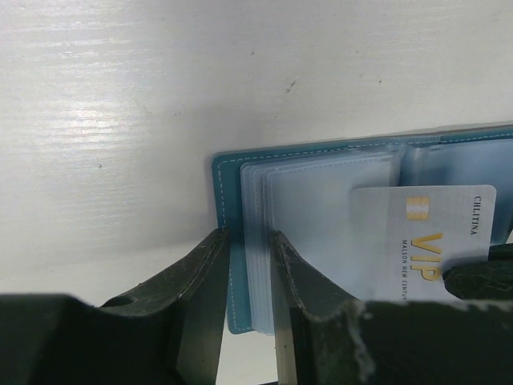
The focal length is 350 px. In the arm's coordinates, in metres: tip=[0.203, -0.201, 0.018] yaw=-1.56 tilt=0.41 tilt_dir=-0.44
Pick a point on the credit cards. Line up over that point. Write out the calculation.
Credit cards: pixel (430, 233)
Where the gripper would land: (248, 229)
Offset right in the picture ≈ 0.076 m
Offset up in the picture ≈ 0.001 m
Picture right, in the arm's axes = (cos(yaw), sin(yaw)) = (cos(-1.56), sin(-1.56)) = (0.011, -1.000)
Picture up, in the arm's axes = (-sin(yaw), cos(yaw)) = (1.000, 0.011)
Move = offset right · picture right + offset up · picture up = 0.076 · (0.011, -1.000) + 0.001 · (1.000, 0.011) = (0.002, -0.076) m
Target = tip + move = (0.203, -0.201) + (0.002, -0.076) = (0.205, -0.277) m
Distance to move = √(0.002² + (-0.076)²) = 0.076 m
Lined up already (within 0.02 m)? 0.076 ≥ 0.02, so no
